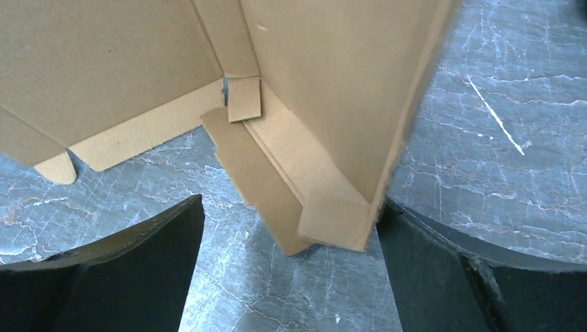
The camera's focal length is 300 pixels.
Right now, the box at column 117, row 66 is 14.0 cm from the gripper tips.
